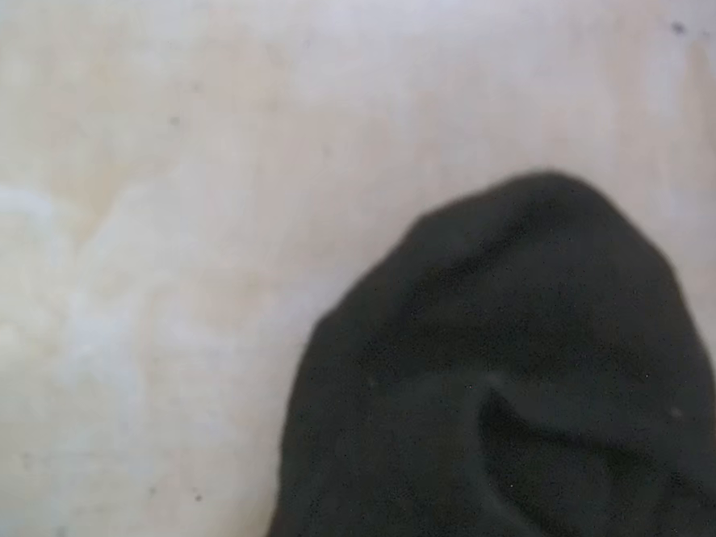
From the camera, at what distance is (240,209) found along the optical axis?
0.092 meters

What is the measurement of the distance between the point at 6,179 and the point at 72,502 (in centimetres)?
5.0

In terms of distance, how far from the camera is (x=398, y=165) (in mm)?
91

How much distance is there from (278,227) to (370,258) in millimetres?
16

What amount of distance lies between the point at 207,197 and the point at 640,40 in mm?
73

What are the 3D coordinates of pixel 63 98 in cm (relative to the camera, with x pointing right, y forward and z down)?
(-4.6, 9.5, -2.4)

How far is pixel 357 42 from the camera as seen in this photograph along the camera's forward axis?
0.093 m

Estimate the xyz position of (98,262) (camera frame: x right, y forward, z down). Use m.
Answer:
(-0.042, 0.094, 0.000)

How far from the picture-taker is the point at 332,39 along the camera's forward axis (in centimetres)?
9.3

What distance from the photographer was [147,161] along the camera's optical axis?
9.4 cm

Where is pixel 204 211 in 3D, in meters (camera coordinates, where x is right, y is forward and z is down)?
(-0.024, 0.093, -0.008)

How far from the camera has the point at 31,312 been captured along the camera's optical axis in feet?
0.308

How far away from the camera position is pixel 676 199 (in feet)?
0.285

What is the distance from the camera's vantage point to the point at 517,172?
8.9 cm

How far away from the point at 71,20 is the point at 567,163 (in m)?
0.081

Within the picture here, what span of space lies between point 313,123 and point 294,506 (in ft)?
0.183

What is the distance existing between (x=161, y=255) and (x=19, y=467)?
42 millimetres

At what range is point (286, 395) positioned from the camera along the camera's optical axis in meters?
0.090
